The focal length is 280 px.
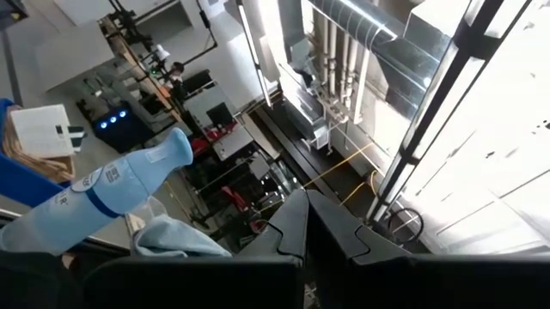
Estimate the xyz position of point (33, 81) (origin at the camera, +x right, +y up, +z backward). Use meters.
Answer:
(-2.599, 0.813, -2.923)

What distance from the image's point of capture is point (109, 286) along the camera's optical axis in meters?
0.035

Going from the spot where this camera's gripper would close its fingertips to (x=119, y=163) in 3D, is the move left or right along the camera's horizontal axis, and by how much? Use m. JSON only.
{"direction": "left", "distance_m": 0.192}

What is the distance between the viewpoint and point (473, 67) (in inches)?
65.01

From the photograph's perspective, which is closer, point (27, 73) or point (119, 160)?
point (119, 160)

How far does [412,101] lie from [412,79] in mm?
276

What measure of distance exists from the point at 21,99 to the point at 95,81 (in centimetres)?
110.1

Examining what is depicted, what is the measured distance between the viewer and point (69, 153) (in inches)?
67.37

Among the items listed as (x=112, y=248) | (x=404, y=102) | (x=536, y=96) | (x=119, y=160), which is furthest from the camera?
(x=404, y=102)

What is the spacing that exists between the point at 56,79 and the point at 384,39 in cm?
355.7

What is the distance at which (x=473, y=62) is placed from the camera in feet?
5.310

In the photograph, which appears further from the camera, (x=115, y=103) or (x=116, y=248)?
(x=115, y=103)

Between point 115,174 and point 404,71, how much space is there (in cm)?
265.6

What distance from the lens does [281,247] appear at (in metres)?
0.063

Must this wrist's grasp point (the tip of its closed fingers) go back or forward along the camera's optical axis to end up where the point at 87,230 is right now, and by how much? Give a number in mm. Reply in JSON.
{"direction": "forward", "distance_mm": 209}

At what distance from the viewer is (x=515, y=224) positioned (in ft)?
9.503

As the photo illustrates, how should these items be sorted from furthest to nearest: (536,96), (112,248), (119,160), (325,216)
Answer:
(536,96)
(112,248)
(119,160)
(325,216)

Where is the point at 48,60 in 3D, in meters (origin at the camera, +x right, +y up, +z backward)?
(-2.710, 1.149, -3.253)

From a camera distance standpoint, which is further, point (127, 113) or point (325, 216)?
point (127, 113)

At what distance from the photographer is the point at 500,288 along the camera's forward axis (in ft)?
0.116

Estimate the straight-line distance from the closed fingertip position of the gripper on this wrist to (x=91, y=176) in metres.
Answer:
0.305

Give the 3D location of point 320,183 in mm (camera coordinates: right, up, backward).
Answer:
(805, -479, -5184)

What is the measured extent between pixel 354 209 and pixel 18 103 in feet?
15.310

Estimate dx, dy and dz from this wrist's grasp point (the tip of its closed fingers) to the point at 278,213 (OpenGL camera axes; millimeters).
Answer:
(-10, 2, 26)

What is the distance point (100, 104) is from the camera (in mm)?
3621

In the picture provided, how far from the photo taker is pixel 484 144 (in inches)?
104.17

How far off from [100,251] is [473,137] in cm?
319.1
